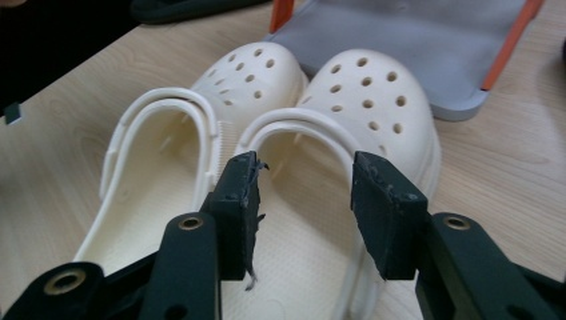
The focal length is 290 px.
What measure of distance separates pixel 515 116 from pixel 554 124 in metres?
0.024

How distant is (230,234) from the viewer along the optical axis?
7.2 cm

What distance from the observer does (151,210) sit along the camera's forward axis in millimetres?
214

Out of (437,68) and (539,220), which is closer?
(539,220)

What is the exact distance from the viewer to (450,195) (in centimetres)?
20.2

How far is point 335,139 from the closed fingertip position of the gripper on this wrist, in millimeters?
19

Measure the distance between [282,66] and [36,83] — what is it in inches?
17.59

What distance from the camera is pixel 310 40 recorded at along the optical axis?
1.080ft

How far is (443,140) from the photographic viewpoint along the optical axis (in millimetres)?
228

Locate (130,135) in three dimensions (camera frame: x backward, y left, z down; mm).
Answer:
(-187, 98, -16)

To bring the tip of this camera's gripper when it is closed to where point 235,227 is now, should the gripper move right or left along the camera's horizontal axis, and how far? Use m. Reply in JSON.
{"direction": "left", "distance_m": 0.020}

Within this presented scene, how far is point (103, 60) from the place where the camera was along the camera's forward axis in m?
0.439

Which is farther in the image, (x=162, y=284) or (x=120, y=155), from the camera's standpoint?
(x=120, y=155)

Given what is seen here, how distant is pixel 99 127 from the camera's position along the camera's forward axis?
1.129 ft

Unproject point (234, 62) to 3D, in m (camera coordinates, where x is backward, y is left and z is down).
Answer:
(-0.241, 0.040, -0.081)

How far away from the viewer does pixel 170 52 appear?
0.405m

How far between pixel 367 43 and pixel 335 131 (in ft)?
0.761

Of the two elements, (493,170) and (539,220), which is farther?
(493,170)

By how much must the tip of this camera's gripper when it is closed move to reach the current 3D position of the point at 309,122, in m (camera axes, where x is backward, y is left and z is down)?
(-0.022, -0.003, -0.024)

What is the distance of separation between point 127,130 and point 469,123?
0.255 meters

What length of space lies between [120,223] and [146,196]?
2.4 centimetres

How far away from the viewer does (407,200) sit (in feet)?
0.230

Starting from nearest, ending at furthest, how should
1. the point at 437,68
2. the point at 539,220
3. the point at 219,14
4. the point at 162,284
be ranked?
1. the point at 162,284
2. the point at 539,220
3. the point at 437,68
4. the point at 219,14

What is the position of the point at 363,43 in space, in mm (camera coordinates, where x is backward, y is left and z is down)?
(-305, -86, -123)

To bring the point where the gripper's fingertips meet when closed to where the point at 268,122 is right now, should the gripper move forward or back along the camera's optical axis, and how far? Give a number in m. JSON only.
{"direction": "forward", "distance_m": 0.033}

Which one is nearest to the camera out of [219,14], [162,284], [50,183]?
[162,284]
